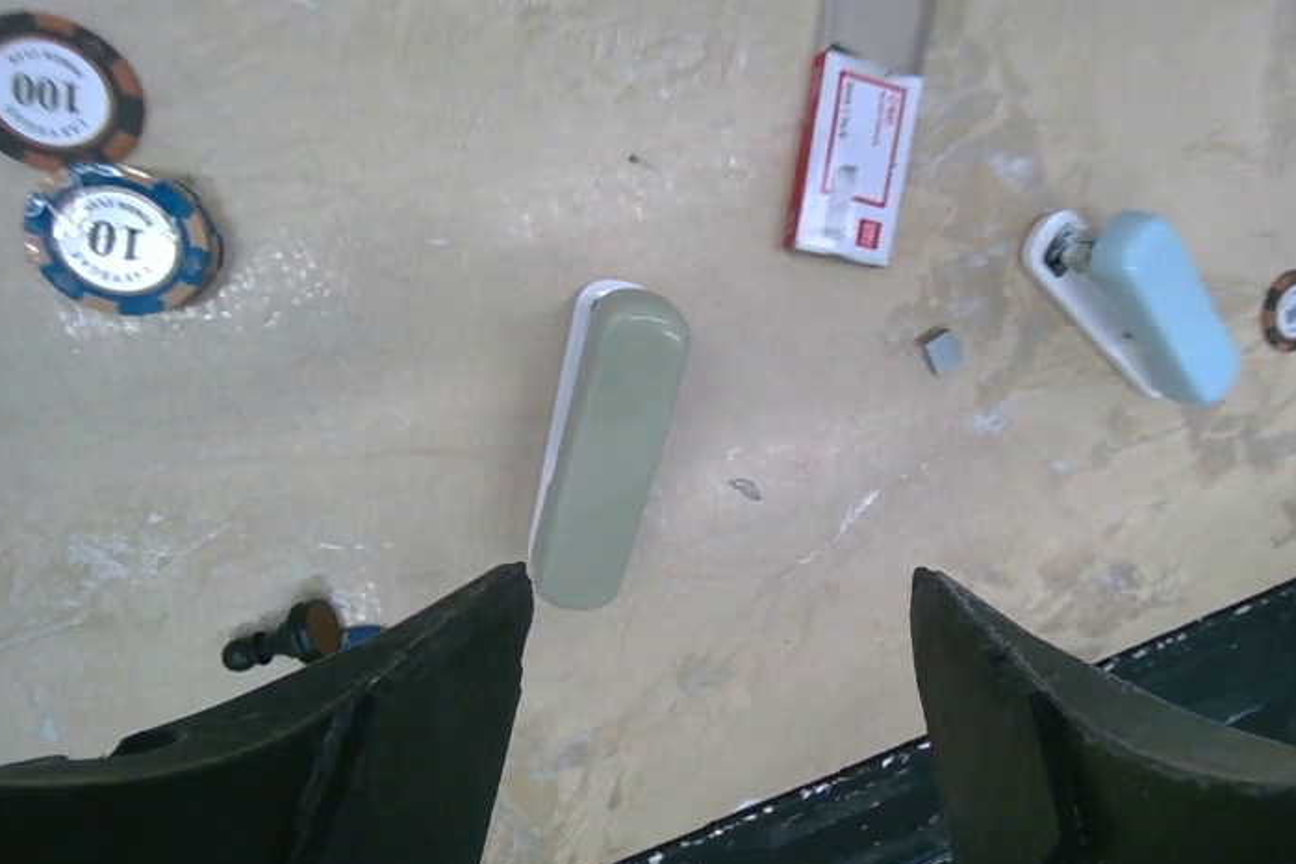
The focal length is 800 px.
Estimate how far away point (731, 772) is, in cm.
33.5
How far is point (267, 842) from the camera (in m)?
0.067
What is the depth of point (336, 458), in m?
0.257
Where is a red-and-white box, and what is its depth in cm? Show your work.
Position in the image: (863, 106)
Edge pixels: (837, 254), (869, 62)
Size in pixels = √((869 − 837)² + (254 − 62)²) = 195 px
Real size ≈ 6.7 cm
Distance from the camera = focal length × real size ÷ size in pixels = 800 × 6.7 ÷ 195 = 27.5 cm
